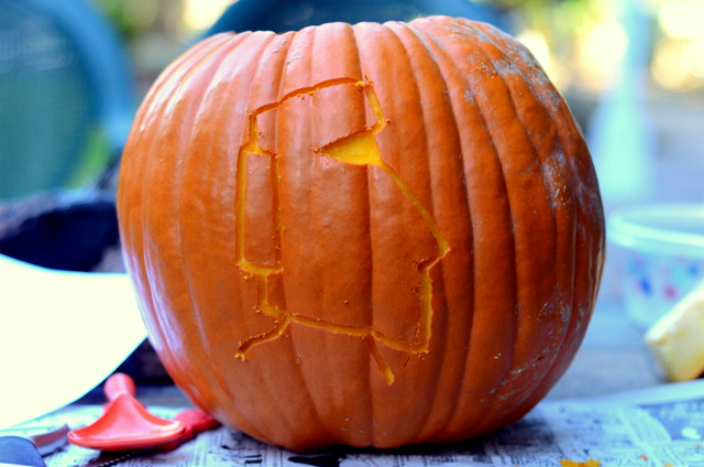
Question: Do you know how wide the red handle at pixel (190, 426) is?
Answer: 2.0 centimeters

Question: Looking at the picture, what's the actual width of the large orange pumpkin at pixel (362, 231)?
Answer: 31.6 centimeters

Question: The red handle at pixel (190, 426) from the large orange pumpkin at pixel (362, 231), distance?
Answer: 21.5 centimeters

